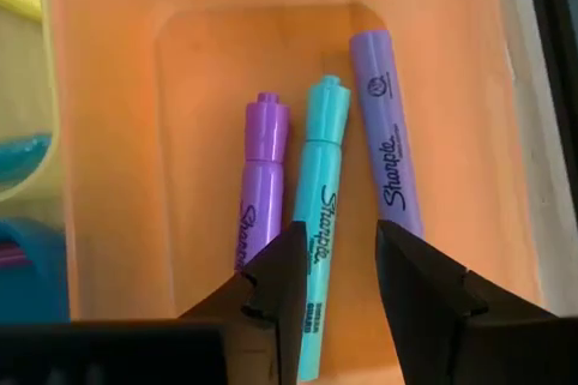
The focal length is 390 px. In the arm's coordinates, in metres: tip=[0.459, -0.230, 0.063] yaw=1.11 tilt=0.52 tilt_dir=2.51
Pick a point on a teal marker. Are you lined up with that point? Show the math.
Teal marker: pixel (315, 210)
Going straight down, the gripper lands at: (316, 235)
Error right in the picture ~ 0.000 m
Error up in the picture ~ 0.010 m
Picture right, in the arm's axes = (cos(yaw), sin(yaw)) = (cos(1.11), sin(1.11)) = (0.445, 0.896)
Picture up, in the arm's axes = (-sin(yaw), cos(yaw)) = (-0.896, 0.445)
Move = error right * picture right + error up * picture up = 0.000 * (0.445, 0.896) + 0.010 * (-0.896, 0.445) = (-0.009, 0.004) m
Target = tip + move = (0.459, -0.230) + (-0.009, 0.004) = (0.450, -0.226) m
Distance to move = sqrt((-0.009)**2 + 0.004**2) = 0.010 m
Lined up (within 0.02 m)? 0.010 < 0.02, so yes
